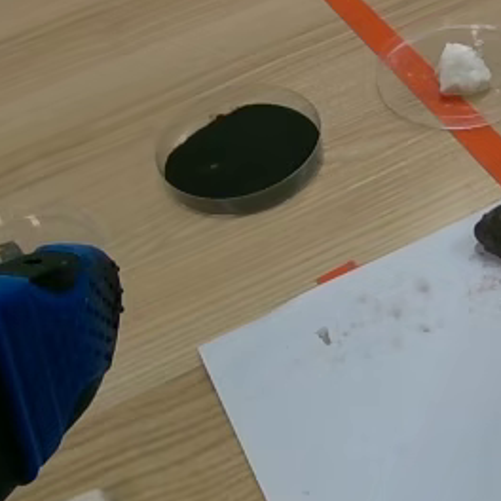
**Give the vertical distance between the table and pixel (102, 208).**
Roughly 0.0 cm.

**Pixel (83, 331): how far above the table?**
Roughly 18.6 cm.

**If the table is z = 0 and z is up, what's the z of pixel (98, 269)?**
Roughly 18.8 cm.

